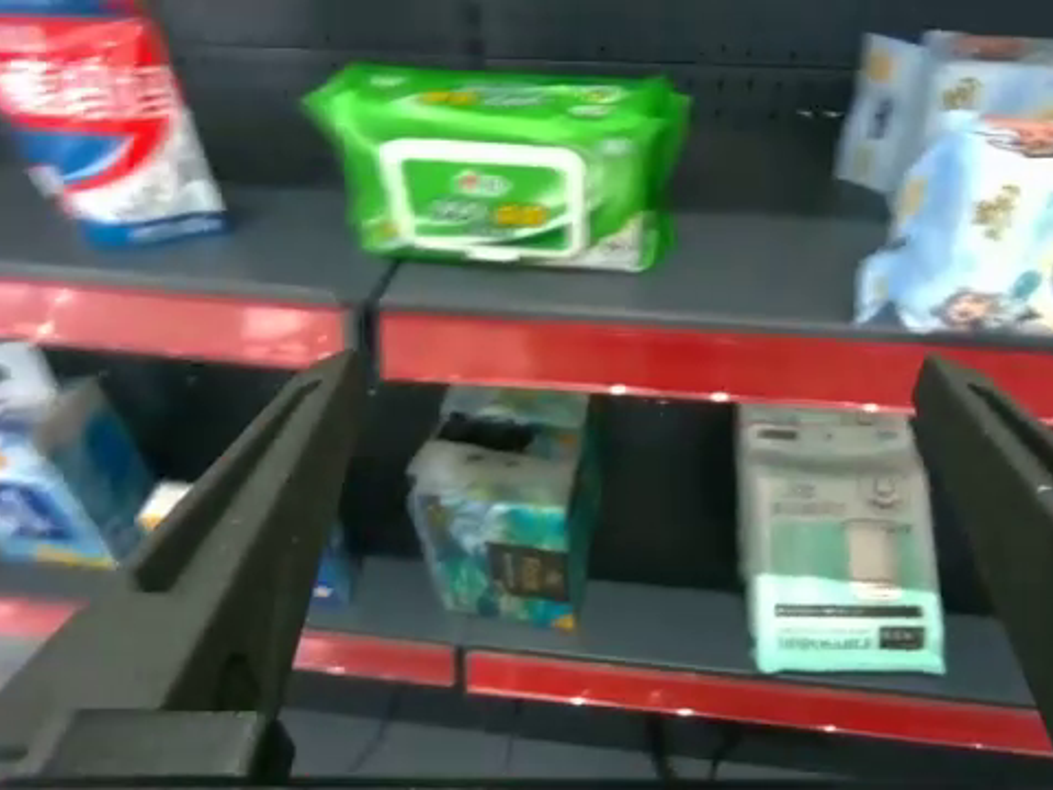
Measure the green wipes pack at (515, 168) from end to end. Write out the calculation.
Real span ~ 18.6 cm
Edge pixels: (342, 159), (668, 176)
Apparent span = sqrt((668 - 342)**2 + (176 - 159)**2) = 326 px
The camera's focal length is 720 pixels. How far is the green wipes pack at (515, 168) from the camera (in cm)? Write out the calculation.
Depth = focal length * real span / apparent span = 720 * 18.6 / 326 = 41.1 cm
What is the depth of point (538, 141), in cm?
38.2
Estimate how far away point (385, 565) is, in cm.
73.9
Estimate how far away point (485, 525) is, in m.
0.594
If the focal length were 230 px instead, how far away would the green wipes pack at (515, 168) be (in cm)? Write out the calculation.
Depth = focal length * real span / apparent span = 230 * 18.6 / 326 = 13.1 cm
